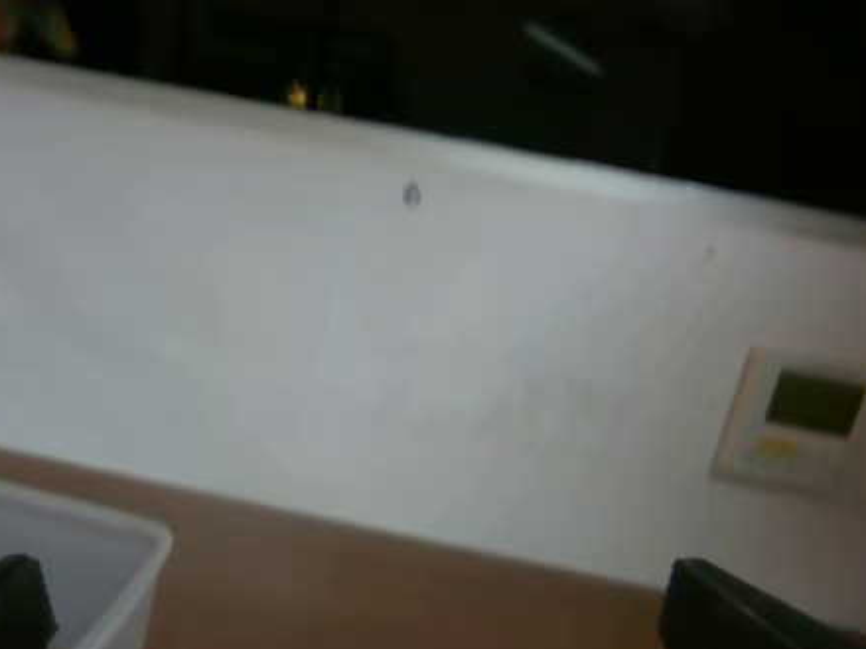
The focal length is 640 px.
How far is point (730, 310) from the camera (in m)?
0.588
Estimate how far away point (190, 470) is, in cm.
67.6
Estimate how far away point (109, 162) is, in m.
0.619
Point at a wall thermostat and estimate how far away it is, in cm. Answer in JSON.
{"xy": [809, 401], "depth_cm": 59.3}
